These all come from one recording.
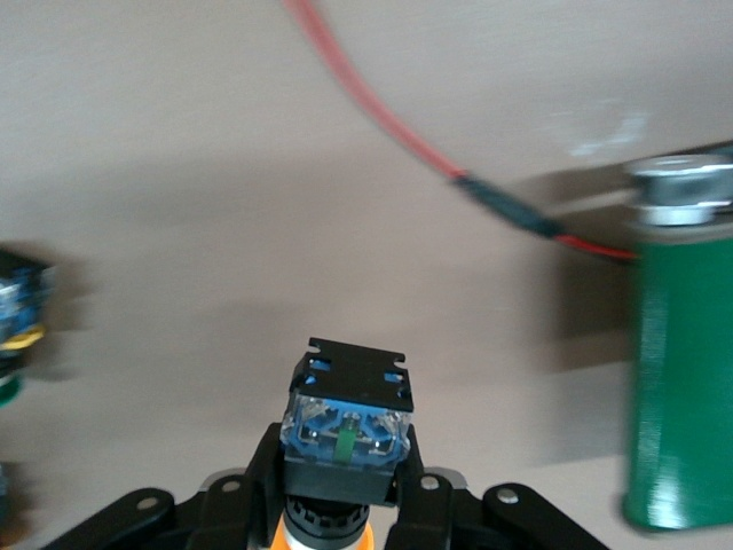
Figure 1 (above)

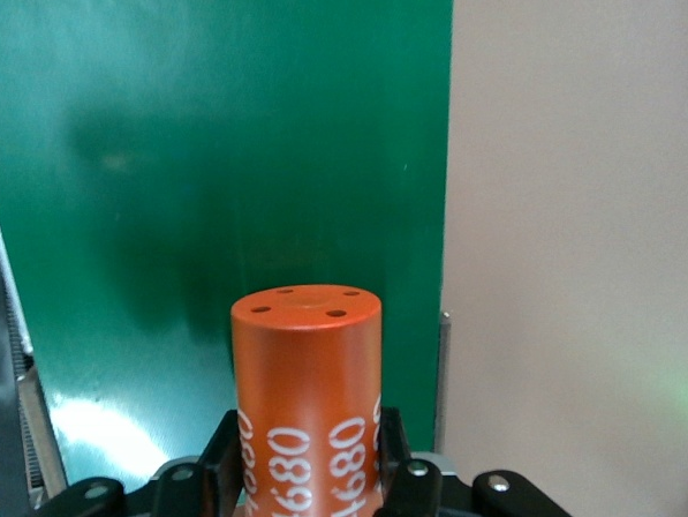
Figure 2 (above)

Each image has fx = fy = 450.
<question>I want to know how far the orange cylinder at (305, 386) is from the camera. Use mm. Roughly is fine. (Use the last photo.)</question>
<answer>114</answer>
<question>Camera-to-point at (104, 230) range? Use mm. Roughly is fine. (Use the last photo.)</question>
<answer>142</answer>
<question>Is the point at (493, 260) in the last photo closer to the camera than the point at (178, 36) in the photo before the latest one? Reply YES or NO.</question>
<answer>NO.</answer>
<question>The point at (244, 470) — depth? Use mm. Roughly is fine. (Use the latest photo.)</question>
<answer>129</answer>
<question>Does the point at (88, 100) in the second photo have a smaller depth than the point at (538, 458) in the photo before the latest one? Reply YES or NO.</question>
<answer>YES.</answer>
